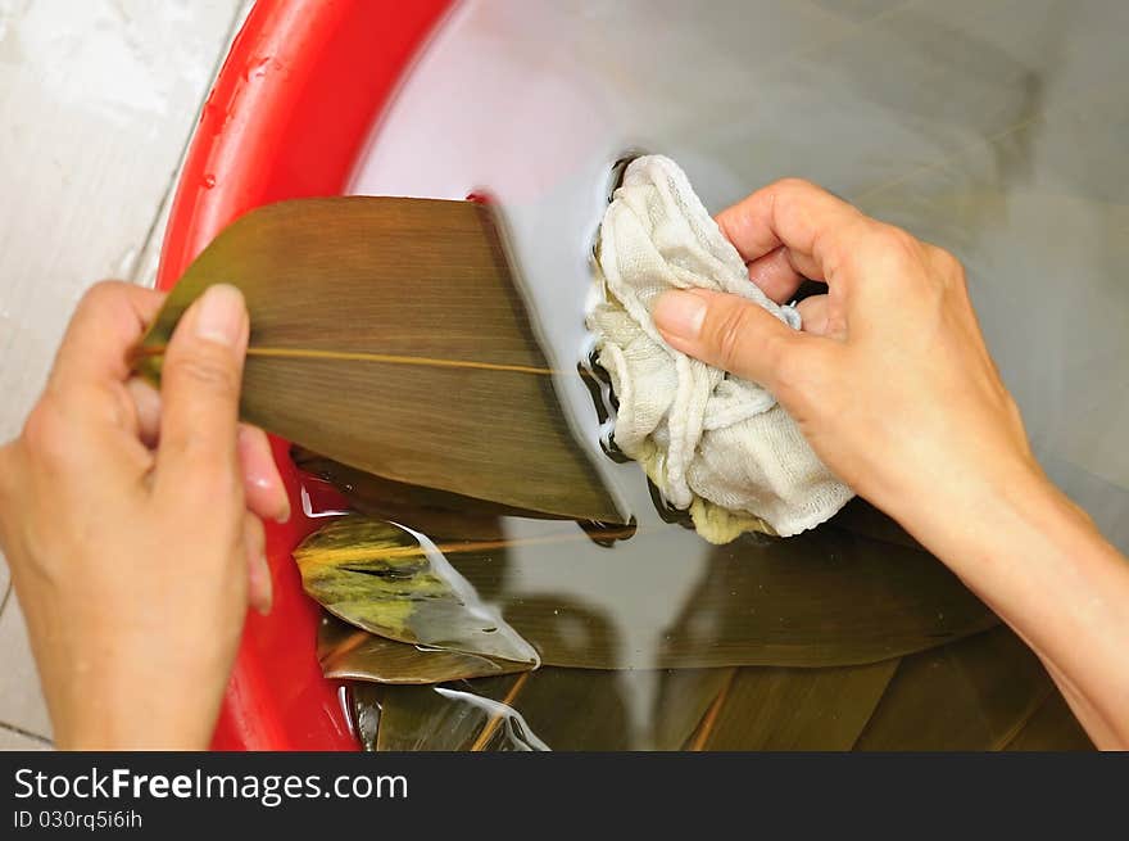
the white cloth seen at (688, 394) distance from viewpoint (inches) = 14.5
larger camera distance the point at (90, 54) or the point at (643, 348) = point at (90, 54)
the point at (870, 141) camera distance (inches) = 17.3
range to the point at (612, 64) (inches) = 17.3
